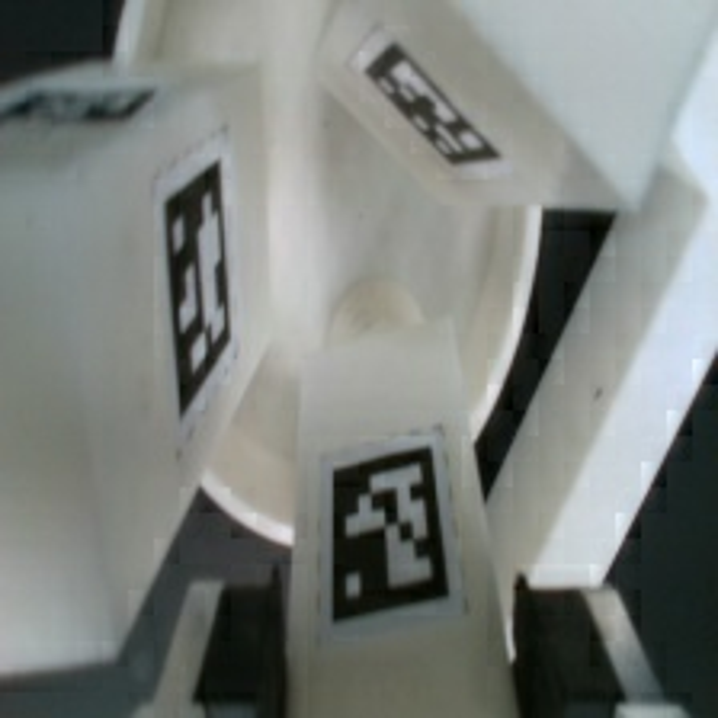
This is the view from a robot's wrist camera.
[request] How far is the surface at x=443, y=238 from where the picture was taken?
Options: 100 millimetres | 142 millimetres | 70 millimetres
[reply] 142 millimetres
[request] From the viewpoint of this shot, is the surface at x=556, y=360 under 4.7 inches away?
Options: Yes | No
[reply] No
